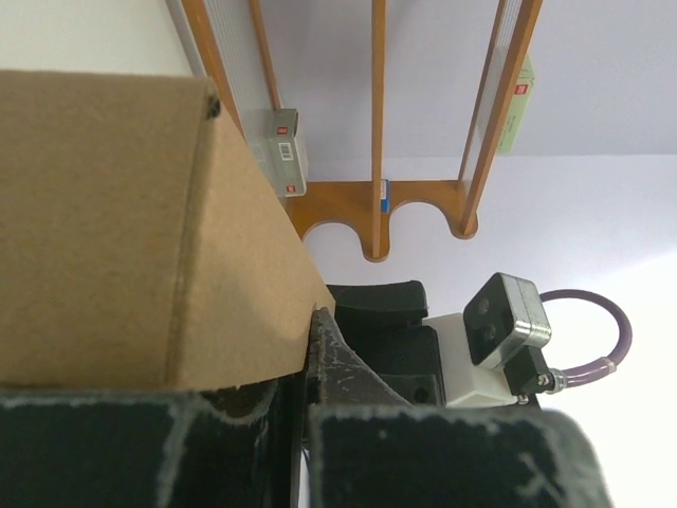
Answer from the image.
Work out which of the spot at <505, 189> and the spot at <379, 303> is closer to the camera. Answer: The nearer one is the spot at <379, 303>.
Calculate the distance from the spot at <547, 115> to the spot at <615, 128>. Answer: Looks like 0.140 m.
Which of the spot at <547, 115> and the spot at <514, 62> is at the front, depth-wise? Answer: The spot at <514, 62> is nearer the lens.
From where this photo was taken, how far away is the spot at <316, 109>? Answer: Roughly 0.779 m from the viewpoint.
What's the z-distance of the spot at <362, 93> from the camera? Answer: 0.743 m.
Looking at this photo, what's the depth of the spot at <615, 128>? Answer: 0.832 m.
